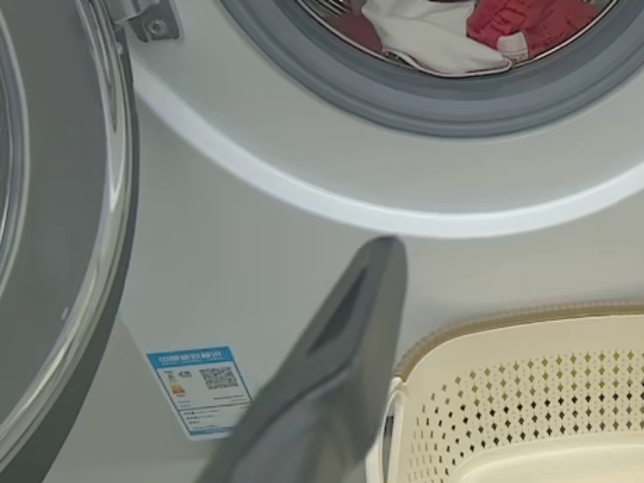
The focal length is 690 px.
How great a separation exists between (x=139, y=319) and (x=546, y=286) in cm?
33.1

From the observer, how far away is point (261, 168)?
0.504 m

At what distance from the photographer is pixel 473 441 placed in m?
0.577

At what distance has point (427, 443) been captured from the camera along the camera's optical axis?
0.549 metres

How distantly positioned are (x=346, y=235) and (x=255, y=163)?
0.279 feet

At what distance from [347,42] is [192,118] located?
11.3 centimetres

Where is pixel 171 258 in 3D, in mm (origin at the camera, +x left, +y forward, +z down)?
(108, 570, 11)

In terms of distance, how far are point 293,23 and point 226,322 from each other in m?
0.268

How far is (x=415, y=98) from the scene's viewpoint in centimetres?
46.8

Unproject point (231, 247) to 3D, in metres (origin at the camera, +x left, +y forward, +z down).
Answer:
(0.064, 0.555, 0.003)

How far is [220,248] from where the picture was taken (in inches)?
21.93

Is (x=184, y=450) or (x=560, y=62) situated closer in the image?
(x=560, y=62)

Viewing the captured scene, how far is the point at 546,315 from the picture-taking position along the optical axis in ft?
1.760

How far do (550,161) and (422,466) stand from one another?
0.251 m

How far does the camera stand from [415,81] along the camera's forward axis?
46.3 cm

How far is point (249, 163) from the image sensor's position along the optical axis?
1.650 ft

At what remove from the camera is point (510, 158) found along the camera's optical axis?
47.8 cm

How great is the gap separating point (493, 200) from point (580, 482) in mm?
247

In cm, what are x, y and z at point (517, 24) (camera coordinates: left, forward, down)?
(-13.4, 46.0, -15.5)
